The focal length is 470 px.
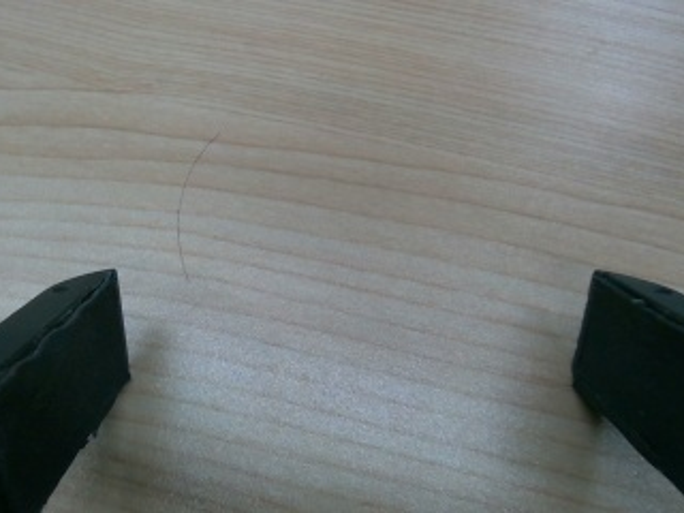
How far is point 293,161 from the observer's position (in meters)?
0.118

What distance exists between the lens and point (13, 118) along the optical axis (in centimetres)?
11.9

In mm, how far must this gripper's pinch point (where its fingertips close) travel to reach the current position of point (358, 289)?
9

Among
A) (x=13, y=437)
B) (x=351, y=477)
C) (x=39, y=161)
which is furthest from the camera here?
(x=39, y=161)

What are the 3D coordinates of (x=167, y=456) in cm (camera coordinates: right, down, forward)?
(-3.3, 3.8, 8.6)

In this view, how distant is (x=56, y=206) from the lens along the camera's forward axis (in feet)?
0.354

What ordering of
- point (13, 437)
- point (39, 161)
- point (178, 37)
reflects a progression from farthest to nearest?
point (178, 37) → point (39, 161) → point (13, 437)

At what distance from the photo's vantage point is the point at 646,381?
0.239 ft

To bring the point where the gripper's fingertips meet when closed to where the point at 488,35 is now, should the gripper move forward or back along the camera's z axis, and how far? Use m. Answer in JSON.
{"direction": "forward", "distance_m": 0.030}

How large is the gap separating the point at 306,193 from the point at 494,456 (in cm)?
7.0

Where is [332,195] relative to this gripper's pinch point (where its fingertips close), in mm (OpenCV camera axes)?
(-3, -21, 2)

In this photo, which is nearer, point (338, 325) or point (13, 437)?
point (13, 437)

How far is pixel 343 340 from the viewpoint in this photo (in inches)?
3.88

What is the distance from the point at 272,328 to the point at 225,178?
0.041 m

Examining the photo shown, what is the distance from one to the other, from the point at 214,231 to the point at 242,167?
0.019 m

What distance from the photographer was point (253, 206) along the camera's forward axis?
11.2 centimetres

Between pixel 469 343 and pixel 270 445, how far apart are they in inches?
1.81

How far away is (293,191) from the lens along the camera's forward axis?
11.4 cm

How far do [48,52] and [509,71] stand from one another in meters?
0.135

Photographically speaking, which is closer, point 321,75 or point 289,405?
point 289,405

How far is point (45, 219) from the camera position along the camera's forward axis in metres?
0.106

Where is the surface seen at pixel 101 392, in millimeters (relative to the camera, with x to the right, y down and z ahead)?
(-39, 22, 72)

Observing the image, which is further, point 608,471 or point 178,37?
point 178,37

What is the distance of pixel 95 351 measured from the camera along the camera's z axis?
0.228 ft

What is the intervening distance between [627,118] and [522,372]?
0.262ft

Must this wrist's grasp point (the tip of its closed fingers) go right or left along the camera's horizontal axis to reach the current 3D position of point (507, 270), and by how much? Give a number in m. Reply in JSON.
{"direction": "right", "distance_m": 0.037}

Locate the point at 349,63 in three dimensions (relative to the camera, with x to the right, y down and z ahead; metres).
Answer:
(0.002, -0.056, 0.134)
